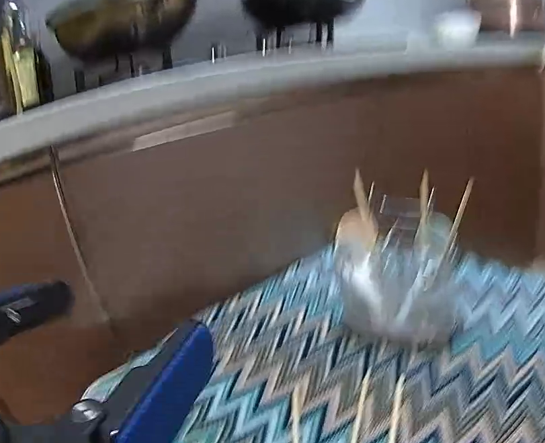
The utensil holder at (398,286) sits 44.1 cm from the camera.
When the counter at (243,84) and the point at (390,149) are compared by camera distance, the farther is the point at (390,149).
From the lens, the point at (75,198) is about 51.9 cm away.
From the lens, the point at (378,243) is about 48.5 cm away.
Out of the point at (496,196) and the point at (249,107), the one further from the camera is the point at (496,196).
